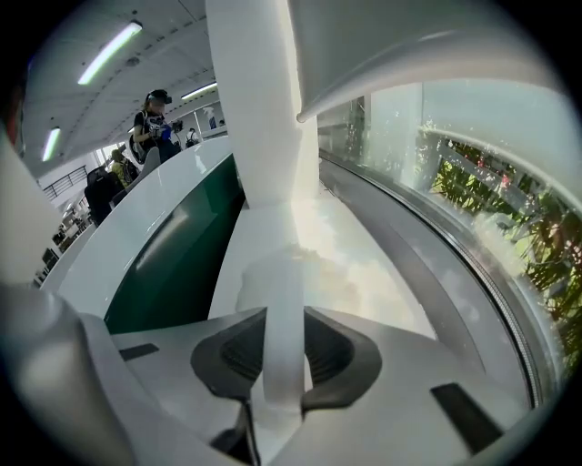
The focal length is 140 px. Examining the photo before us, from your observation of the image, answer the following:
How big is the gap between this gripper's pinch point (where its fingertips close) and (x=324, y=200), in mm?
297

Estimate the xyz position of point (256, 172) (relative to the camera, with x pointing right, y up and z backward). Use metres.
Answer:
(-0.082, 0.147, -0.301)

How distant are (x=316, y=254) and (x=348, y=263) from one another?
5.5 centimetres

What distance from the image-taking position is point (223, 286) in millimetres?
193

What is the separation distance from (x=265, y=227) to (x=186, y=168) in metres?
0.77

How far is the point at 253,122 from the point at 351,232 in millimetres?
299

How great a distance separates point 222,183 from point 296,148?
0.672ft

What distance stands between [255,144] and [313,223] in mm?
212

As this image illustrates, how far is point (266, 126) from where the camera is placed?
0.24 m

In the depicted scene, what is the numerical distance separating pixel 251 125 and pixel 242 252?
0.849 feet

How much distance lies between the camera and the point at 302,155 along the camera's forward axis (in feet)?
0.93

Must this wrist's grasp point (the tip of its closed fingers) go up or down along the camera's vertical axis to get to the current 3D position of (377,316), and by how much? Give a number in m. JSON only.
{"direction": "down", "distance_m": 0.053}

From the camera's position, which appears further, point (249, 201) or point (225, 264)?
point (249, 201)

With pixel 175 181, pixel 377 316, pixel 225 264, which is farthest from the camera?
pixel 175 181

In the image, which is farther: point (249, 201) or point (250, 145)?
point (249, 201)

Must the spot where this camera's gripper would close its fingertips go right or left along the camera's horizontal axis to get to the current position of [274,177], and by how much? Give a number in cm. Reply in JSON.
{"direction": "left", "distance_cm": 3.6}

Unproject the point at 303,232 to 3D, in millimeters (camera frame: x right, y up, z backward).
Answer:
(22, 5, -267)

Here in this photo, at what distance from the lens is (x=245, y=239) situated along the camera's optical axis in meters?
0.27

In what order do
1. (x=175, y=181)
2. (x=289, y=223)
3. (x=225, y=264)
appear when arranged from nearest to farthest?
1. (x=225, y=264)
2. (x=289, y=223)
3. (x=175, y=181)

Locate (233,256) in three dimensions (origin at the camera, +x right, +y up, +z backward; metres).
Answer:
(-0.107, -0.039, -0.239)

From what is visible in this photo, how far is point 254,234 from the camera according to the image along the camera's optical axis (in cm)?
27.8

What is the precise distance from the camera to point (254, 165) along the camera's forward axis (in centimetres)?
28.9

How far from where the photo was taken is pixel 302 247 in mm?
240

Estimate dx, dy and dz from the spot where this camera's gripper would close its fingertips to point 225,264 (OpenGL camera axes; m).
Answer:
(-0.109, 0.001, -0.119)

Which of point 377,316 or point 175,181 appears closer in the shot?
point 377,316

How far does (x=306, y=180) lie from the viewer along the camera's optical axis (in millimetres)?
326

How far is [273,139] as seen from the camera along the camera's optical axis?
25.7 centimetres
